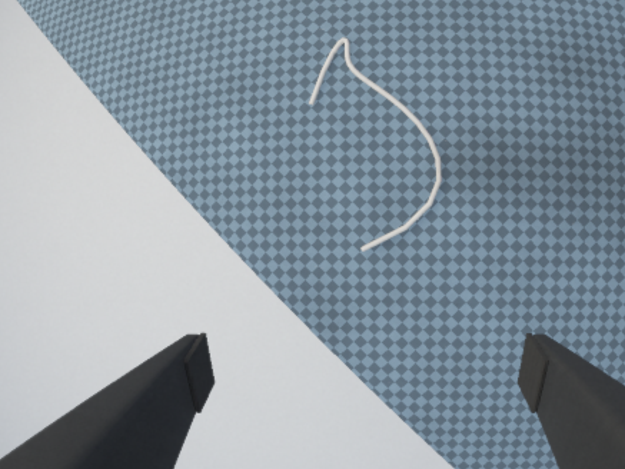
<question>How far ahead of the fingertips is pixel (359, 262), measured along the gripper's pointing direction? Measure in inches.</question>
<answer>10.8 in</answer>
<question>How far ahead of the fingertips is pixel (352, 52), measured along the gripper's pointing direction? Measure in inches.</question>
<answer>12.8 in</answer>
<question>Give the two-axis move, ignoring depth, that centers the gripper on pixel (352, 52). Measure in inches.</question>
<answer>left: 0.5 in and up: 4.6 in</answer>
